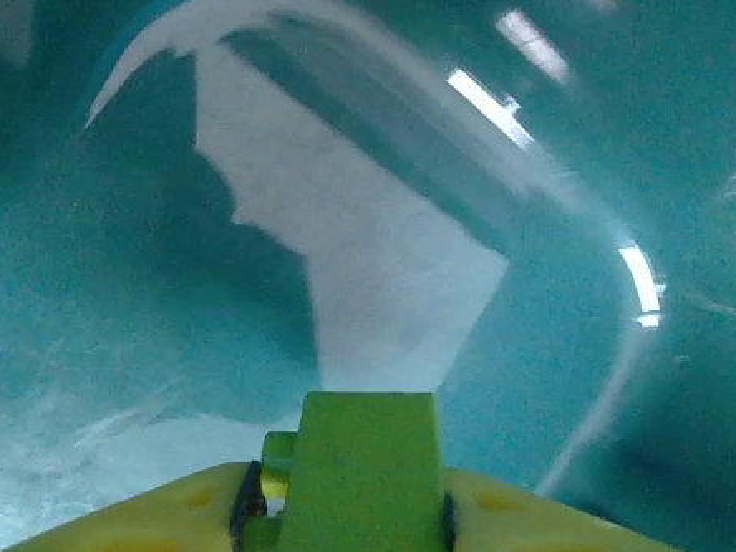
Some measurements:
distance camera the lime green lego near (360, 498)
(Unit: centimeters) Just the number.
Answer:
7.9
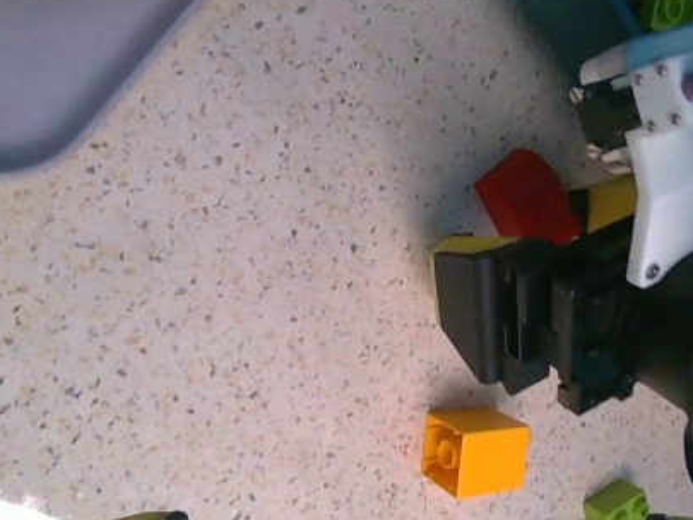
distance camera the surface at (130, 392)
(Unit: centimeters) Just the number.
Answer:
25.6
